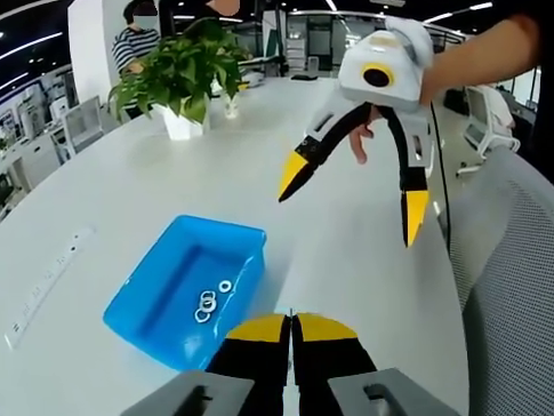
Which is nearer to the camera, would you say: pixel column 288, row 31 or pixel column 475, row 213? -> Pixel column 475, row 213.
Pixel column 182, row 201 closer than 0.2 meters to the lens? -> No.
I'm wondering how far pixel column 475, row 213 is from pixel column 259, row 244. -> ~0.300 meters.
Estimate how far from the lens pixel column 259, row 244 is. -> ~0.248 meters.
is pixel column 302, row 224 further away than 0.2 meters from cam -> Yes.
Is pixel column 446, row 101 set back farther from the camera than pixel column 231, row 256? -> Yes.
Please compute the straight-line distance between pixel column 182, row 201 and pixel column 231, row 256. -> ~0.173 meters.
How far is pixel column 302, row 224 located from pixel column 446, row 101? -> ~5.035 meters.
